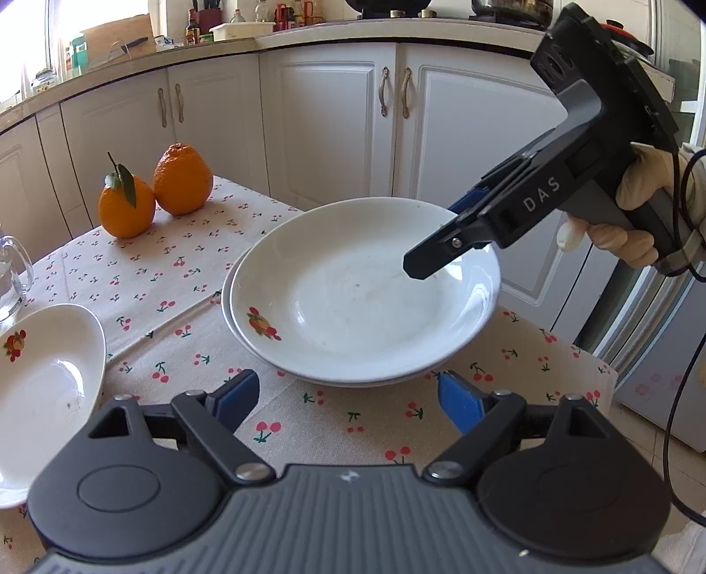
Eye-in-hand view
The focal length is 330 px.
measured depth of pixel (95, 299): 25.2 centimeters
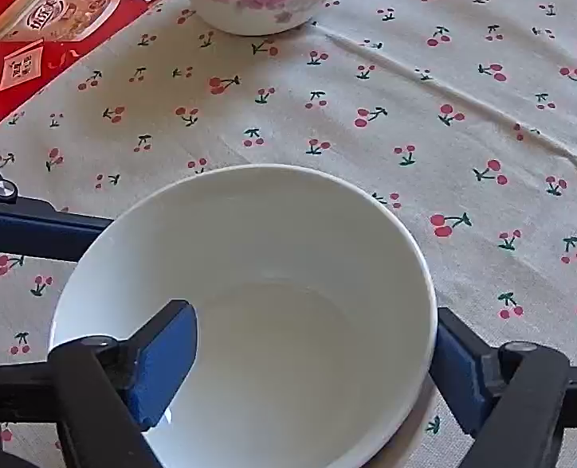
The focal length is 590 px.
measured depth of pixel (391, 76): 30.9 centimeters
